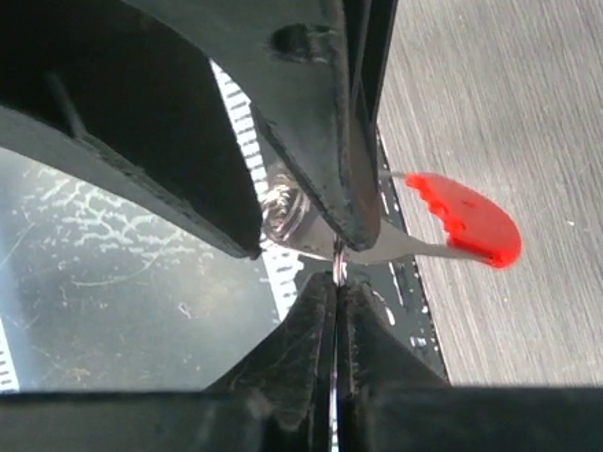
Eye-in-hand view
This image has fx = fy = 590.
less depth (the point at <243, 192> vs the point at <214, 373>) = the point at <243, 192>
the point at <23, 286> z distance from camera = 64.0 cm
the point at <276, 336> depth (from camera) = 10.3 cm
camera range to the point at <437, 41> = 42.7 cm
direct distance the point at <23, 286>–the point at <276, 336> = 60.9 cm
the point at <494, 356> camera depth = 43.2 cm
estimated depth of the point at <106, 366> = 60.1 cm
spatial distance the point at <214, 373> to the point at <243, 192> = 42.0 cm
